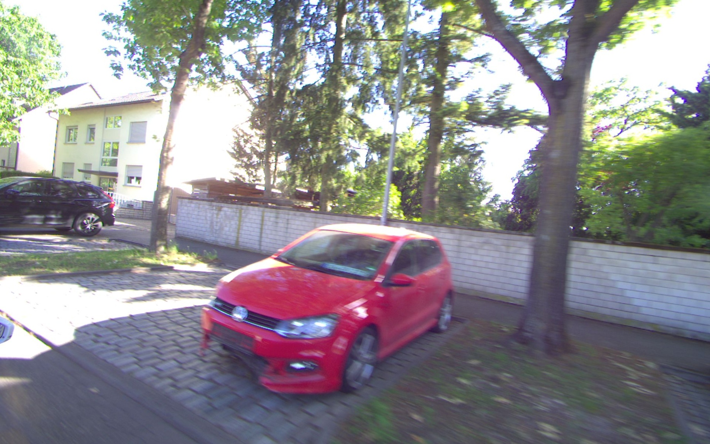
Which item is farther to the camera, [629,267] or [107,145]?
[107,145]

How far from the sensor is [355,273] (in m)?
3.70

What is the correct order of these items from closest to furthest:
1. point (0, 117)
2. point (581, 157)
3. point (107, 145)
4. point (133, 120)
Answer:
point (581, 157)
point (0, 117)
point (133, 120)
point (107, 145)

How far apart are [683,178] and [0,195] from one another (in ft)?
52.6

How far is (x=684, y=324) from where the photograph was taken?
6106 mm

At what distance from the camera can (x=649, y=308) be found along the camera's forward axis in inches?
250

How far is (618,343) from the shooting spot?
17.8 feet

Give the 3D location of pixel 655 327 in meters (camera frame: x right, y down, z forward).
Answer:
(5.16, 1.59, 6.30)

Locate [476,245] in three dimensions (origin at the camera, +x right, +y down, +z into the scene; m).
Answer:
(2.59, 0.29, 7.88)

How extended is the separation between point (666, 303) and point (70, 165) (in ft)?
119

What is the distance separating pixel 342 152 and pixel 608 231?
7.02 m

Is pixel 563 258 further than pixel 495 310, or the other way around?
pixel 495 310

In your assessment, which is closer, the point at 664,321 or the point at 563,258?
the point at 563,258

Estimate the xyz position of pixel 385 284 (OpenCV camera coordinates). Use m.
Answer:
(0.30, 0.51, 3.71)

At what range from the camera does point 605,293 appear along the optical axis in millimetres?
6685

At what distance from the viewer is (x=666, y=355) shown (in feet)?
16.6

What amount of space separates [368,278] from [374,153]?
946cm

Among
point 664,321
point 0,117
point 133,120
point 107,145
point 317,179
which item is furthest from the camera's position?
point 107,145

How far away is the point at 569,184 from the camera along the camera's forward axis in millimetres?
4223

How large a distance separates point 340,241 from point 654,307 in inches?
230

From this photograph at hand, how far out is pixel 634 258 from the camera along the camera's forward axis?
6498 mm

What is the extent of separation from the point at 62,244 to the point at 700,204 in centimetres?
1516

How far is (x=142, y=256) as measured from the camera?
837 cm
